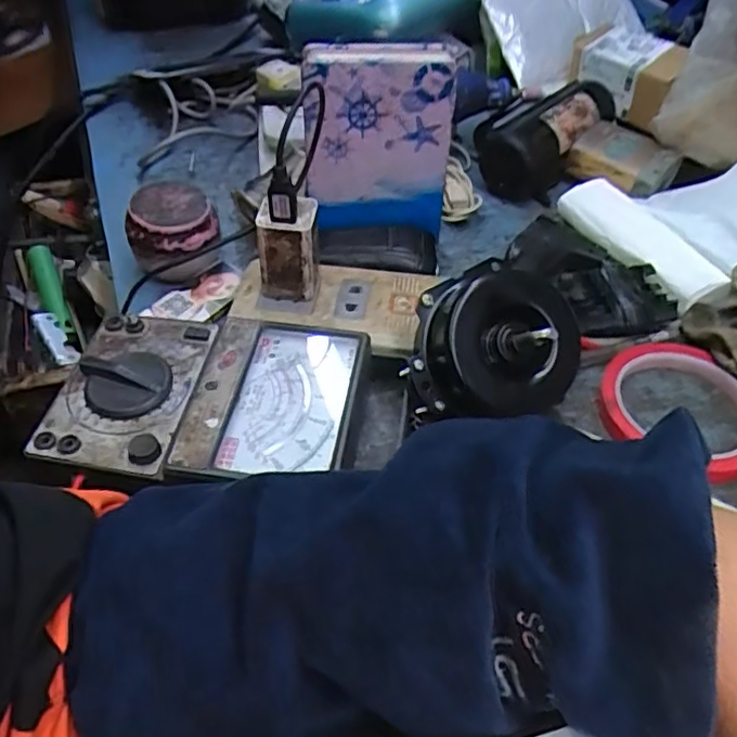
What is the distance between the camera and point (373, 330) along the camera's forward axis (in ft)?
1.40

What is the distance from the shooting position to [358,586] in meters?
0.20

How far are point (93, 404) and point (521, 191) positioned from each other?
39.2cm

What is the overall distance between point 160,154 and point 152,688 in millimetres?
468

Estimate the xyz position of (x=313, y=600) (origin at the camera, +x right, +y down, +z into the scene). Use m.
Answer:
(-0.017, 0.070, 0.202)

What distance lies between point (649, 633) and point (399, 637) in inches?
2.69

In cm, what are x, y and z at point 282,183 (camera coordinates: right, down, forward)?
(-4.8, -10.3, 37.2)

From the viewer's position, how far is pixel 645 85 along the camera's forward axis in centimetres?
58.0

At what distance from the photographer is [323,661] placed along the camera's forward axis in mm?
205

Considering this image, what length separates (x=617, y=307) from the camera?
442 millimetres

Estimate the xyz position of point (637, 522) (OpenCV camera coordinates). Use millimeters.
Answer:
(70, 40, 172)

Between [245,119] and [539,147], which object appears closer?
[539,147]

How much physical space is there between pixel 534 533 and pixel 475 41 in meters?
0.71

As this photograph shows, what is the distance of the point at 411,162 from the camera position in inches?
17.97

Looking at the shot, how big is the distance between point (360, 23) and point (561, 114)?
21.1 cm

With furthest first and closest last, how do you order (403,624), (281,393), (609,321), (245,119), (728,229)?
(245,119), (728,229), (609,321), (281,393), (403,624)

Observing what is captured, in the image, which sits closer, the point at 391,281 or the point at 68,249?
the point at 391,281

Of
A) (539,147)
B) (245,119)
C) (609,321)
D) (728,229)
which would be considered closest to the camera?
(609,321)

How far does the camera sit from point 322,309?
43.2 cm

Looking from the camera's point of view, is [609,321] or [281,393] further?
[609,321]

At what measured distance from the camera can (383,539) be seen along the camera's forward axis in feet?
0.65

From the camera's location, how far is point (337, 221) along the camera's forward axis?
49.0 centimetres

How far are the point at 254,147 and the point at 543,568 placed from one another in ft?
1.77
